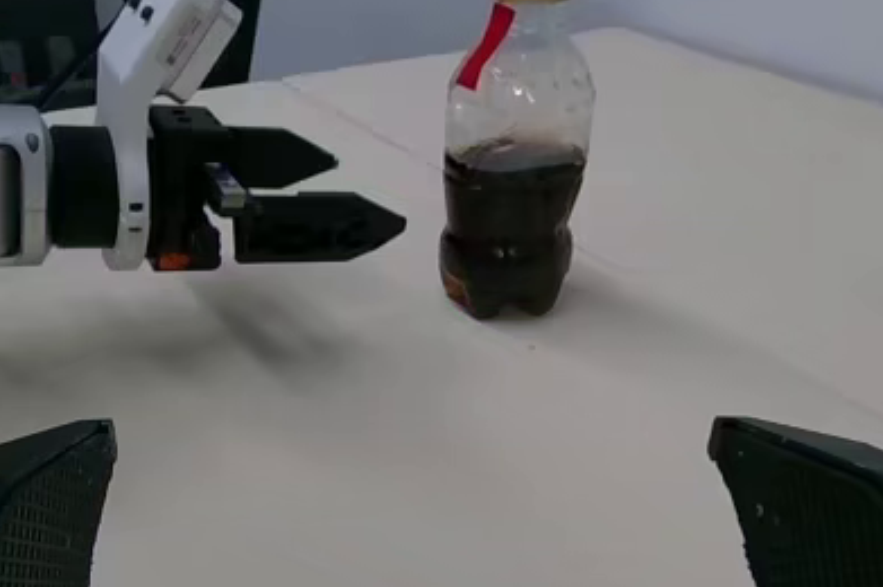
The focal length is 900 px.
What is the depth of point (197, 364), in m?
0.40
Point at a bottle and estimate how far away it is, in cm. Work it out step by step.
Pixel: (520, 95)
Edges: (448, 119), (590, 130)
Span in the image = √((590 − 448)² + (130 − 119)²) = 142 px
Actual span ≈ 6.1 cm
Distance = focal length × actual span / span in the image = 900 × 6.1 / 142 = 38.7 cm
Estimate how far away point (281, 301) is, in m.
0.45
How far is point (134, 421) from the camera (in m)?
0.37
